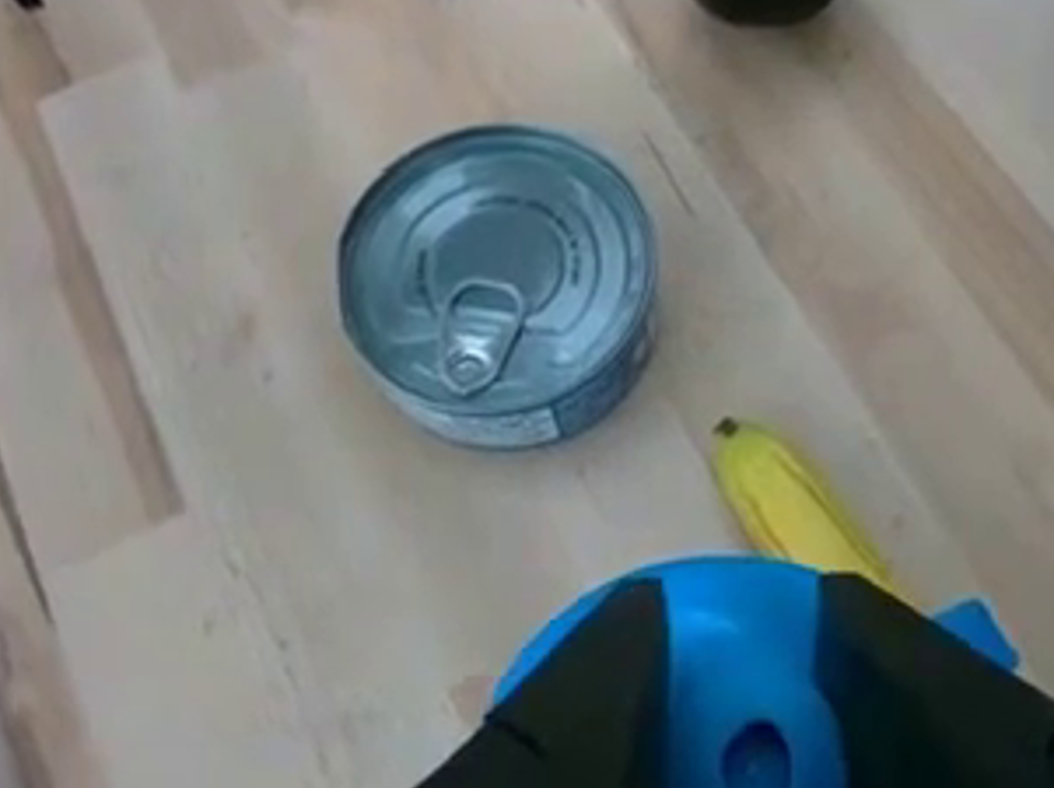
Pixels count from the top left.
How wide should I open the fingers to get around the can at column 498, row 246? 3.3 inches
